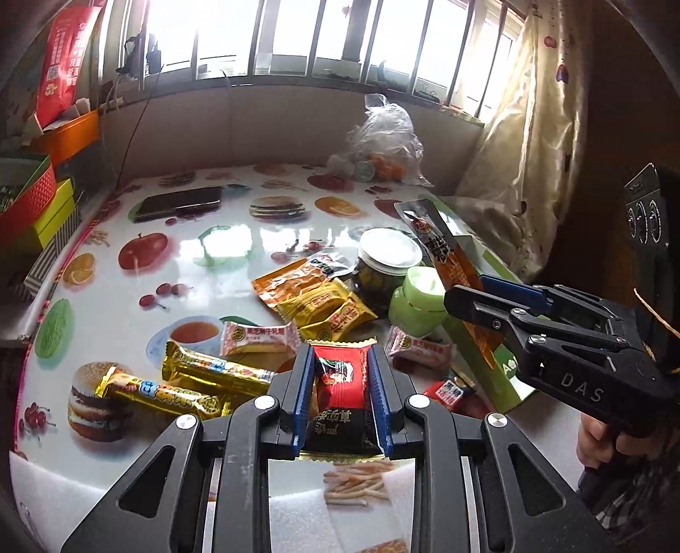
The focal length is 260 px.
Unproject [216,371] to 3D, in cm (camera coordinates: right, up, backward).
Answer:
(-9.5, -6.7, -18.1)

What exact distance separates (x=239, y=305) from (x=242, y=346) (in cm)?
6.4

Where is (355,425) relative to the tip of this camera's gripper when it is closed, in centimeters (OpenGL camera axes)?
(0.7, -1.9, 4.1)

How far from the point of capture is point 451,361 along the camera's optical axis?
24.0 centimetres

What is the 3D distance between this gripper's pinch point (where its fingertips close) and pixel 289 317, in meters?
0.126

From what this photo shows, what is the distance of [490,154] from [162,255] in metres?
0.892

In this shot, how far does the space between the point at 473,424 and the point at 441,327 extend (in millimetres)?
228

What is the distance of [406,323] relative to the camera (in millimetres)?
245

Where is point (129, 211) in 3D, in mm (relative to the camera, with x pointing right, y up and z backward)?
(-386, 138, -356)

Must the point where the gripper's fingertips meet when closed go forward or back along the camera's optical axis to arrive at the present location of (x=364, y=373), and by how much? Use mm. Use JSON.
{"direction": "back", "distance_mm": 21}

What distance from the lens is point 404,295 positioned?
24.4cm

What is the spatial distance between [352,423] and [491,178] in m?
0.879

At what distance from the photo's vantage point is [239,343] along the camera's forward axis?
0.692 feet

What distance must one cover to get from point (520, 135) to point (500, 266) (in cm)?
60.8

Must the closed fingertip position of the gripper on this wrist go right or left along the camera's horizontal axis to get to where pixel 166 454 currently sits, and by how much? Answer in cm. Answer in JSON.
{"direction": "left", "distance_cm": 4.7}

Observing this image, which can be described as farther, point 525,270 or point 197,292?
point 525,270

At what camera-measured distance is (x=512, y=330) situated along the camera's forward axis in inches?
3.88

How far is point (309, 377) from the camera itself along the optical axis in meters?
0.094

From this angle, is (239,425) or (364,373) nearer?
(239,425)

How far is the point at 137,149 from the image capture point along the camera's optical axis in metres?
0.413

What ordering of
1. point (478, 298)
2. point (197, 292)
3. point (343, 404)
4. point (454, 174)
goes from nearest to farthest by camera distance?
point (343, 404) < point (478, 298) < point (197, 292) < point (454, 174)

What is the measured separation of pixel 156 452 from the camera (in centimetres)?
4.7

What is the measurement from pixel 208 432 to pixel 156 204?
454mm

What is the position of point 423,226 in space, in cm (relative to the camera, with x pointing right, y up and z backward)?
(5.4, 3.8, -15.6)

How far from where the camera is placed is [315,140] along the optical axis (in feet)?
1.897

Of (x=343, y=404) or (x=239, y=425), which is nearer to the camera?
(x=239, y=425)

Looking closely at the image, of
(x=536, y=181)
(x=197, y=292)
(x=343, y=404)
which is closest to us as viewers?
(x=343, y=404)
